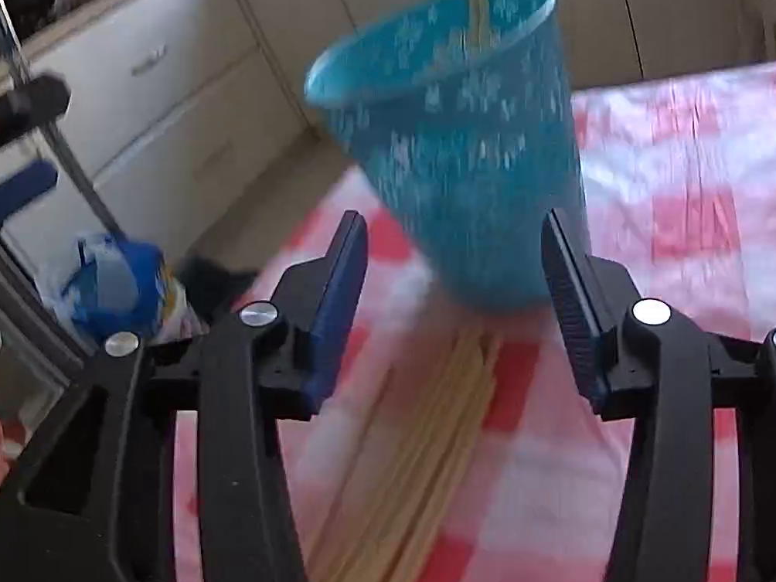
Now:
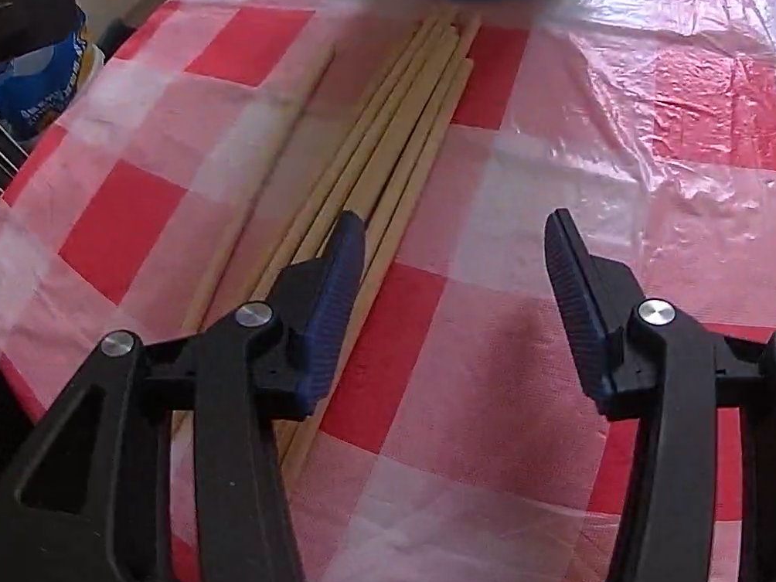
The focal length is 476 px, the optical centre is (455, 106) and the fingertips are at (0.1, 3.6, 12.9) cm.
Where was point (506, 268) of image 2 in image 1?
[520, 537]
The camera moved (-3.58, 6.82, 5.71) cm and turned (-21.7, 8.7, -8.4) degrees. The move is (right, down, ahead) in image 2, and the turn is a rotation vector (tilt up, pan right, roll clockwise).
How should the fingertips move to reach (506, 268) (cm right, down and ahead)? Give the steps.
Same point in image 1: (520, 537)
Lens distortion: noticeable, but triangulation still works here
Without the rotation = (520, 537) rotated by (21.7, -8.7, 8.4) degrees = (402, 283)
Shift in x = 402 - 506 = -104 px
Pixels from centre = 402 - 455 = -53 px
Depth = (focal length × move right - pixels from centre × move ahead) / shift = (476 × (-3.58) - (-53) × 5.71) / (-104) = (-1704.08 - (-302.63)) / (-104) = -1401.45 / (-104) = 13.5 cm
Right of the camera ≈ 1.5 cm
Down from the camera ≈ 4.8 cm
From the fingertips = (right, down, depth) - fingertips = (1.5, 4.8, 13.5) - (0.1, 3.6, 12.9) = (1.4, 1.2, 0.6) cm
Between the fingers? maybe
